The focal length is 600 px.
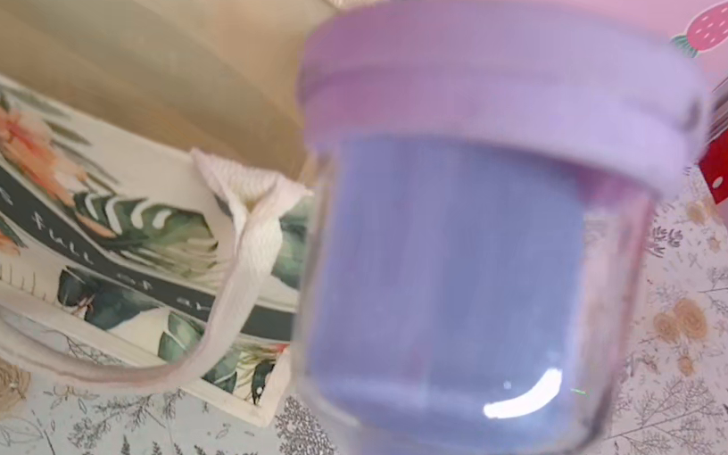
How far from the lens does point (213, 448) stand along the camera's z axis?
1.215ft

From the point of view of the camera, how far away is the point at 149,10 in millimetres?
327

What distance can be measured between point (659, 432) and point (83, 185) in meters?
0.497

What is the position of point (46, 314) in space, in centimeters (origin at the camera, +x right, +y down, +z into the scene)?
(-20.1, 5.3, 37.7)

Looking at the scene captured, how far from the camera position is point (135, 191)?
0.205 meters

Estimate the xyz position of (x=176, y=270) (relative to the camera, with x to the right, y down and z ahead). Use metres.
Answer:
(-0.082, 0.019, 0.263)

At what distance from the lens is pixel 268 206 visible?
7.23 inches

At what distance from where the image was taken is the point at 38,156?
0.673 feet

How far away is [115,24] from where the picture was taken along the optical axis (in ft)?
1.126

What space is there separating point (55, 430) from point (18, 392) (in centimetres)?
3.1

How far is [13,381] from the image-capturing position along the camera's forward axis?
35.3cm

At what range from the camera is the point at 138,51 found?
1.160 ft

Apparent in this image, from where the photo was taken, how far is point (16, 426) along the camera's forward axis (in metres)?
0.341

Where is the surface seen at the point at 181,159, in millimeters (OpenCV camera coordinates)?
(-55, -18, 185)
